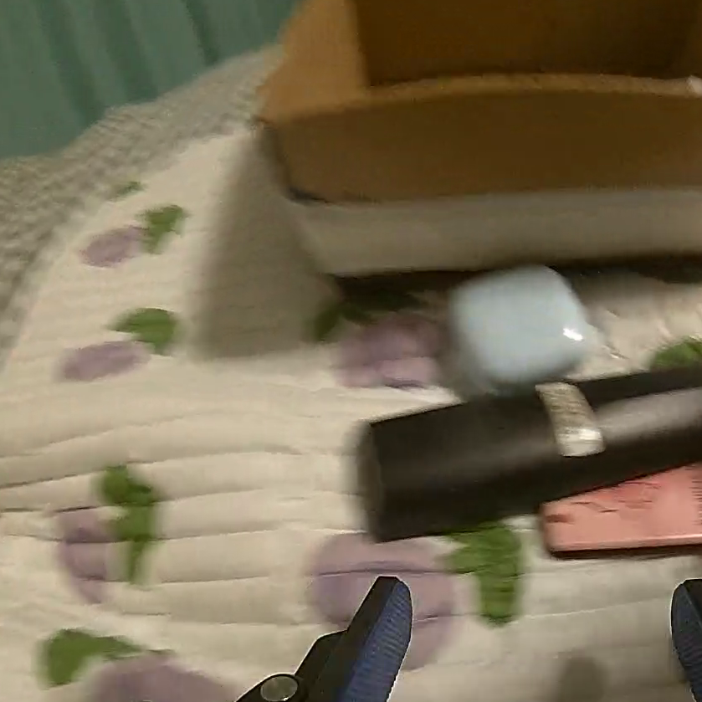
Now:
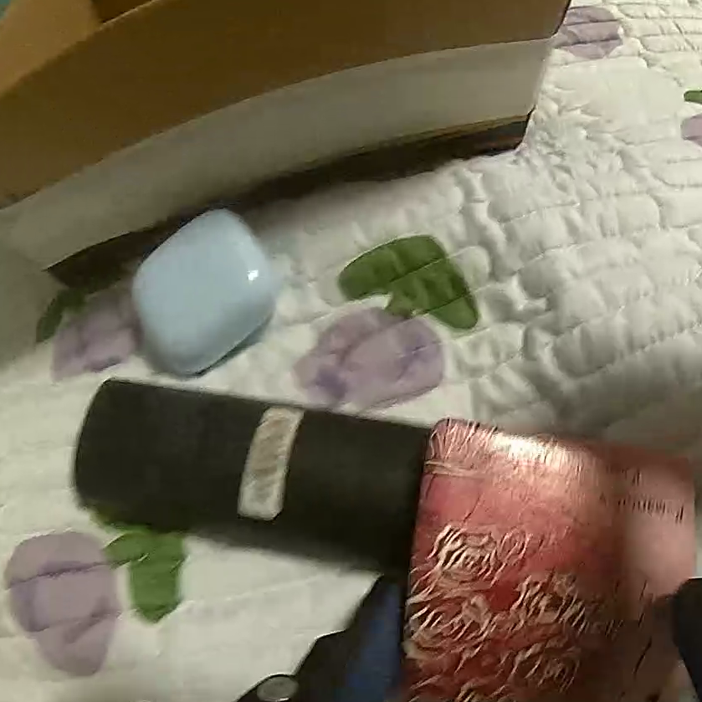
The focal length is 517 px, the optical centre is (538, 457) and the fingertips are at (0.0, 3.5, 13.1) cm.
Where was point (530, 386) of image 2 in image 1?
out of view
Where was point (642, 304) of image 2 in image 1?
out of view
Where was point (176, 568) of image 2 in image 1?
[516, 581]
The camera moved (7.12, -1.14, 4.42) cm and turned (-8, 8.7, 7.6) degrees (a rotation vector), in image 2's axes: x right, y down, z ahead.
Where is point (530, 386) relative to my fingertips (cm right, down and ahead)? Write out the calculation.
Same point in image 1: out of view, so can't triangulate
Depth ≈ 14.6 cm
Right of the camera = (x − centre x) × depth ÷ focal length = (530 − 538) × 14.6 ÷ 517 = -0.2 cm
Down from the camera = (y − centre y) × depth ÷ focal length = (386 − 457) × 14.6 ÷ 517 = -2.0 cm
From the fingertips = (right, down, depth) − fingertips = (-0.2, -2.0, 14.6) − (0.0, 3.5, 13.1) = (-0.2, -5.5, 1.5) cm
Would closing now pinch that exact spot? no
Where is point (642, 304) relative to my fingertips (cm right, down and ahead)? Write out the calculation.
Same point in image 1: out of view, so can't triangulate
Depth ≈ 15.1 cm
Right of the camera ≈ 3.2 cm
Down from the camera ≈ -4.7 cm
From the fingertips = (right, down, depth) − fingertips = (3.2, -4.7, 15.1) − (0.0, 3.5, 13.1) = (3.2, -8.2, 2.0) cm
Would closing now pinch that exact spot? no
